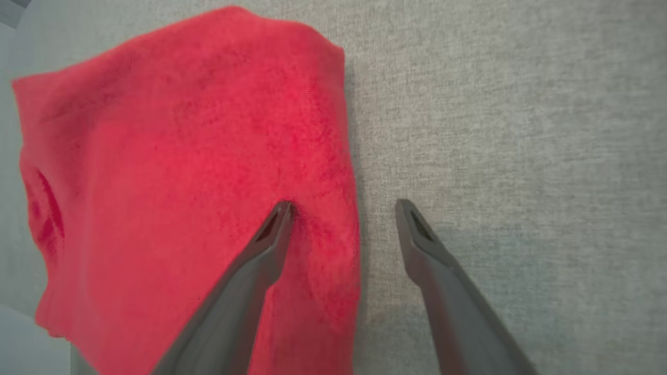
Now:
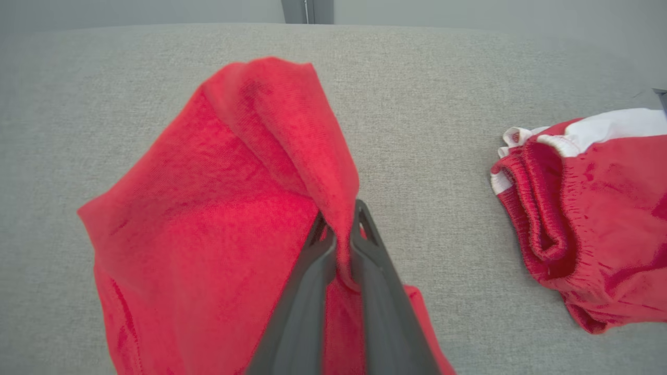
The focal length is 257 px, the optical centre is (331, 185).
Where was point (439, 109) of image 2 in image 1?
out of view
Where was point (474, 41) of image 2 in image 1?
out of view
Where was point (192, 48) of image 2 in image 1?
out of view
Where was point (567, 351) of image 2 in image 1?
out of view
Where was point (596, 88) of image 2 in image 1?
out of view
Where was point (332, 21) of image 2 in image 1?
out of view
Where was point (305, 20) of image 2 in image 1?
out of view
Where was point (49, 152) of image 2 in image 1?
out of view
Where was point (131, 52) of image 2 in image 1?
out of view
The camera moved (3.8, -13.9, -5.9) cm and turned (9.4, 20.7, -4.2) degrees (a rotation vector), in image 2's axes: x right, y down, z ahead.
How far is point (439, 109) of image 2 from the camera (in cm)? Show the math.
Match in image 1: out of view, so can't triangulate
Depth by eye ≈ 24.3 cm
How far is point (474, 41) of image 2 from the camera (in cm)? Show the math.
Match in image 1: out of view, so can't triangulate
Depth by eye ≈ 28.2 cm
